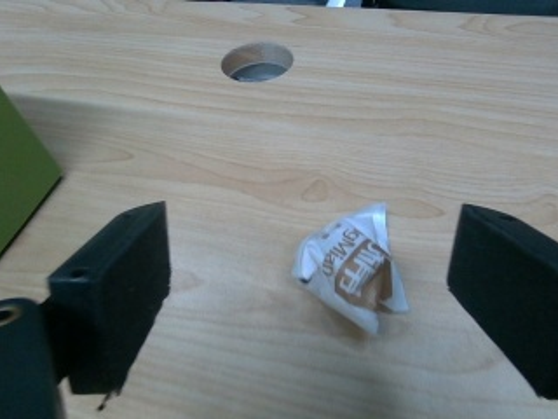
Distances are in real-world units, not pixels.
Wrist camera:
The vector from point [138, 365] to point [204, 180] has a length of ninety-three millimetres.
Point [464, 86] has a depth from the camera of two hundred twenty-seven millimetres.
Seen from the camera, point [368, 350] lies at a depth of one hundred thirty-seven millimetres.
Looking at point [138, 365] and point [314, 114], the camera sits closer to point [138, 365].
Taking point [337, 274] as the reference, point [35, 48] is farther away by one hundred sixty-three millimetres.
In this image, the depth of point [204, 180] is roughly one hundred ninety-five millimetres.
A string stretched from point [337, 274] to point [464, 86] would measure one hundred sixty-one millimetres.
